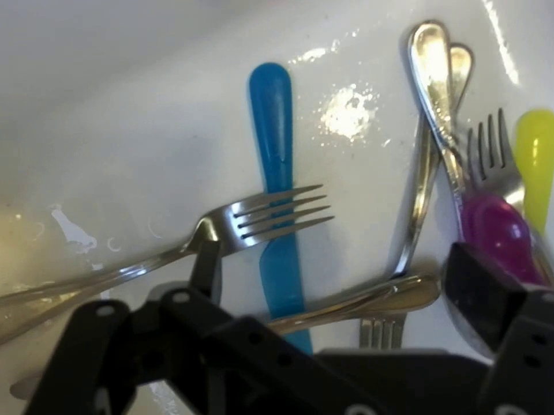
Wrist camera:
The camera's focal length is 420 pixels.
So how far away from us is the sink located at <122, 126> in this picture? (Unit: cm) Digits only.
22.2
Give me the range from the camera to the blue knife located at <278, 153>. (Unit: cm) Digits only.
23.2
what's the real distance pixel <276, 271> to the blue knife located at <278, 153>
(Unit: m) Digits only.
0.068
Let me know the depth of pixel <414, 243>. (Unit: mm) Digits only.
252
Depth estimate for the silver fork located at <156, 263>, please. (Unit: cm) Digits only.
23.4
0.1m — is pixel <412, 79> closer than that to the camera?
no
